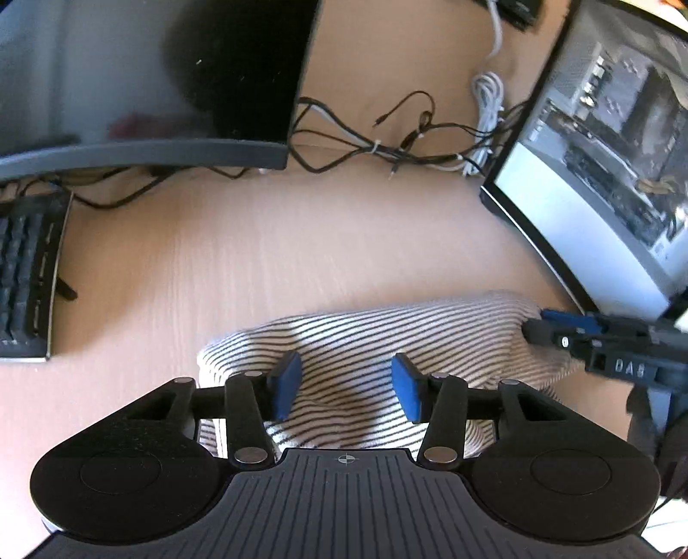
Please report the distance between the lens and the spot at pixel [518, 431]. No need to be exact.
63 mm.
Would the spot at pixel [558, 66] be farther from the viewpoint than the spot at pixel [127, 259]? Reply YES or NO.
YES.
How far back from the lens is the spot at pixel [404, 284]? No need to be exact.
287 mm.
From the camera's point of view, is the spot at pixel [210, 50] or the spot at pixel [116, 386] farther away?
The spot at pixel [116, 386].
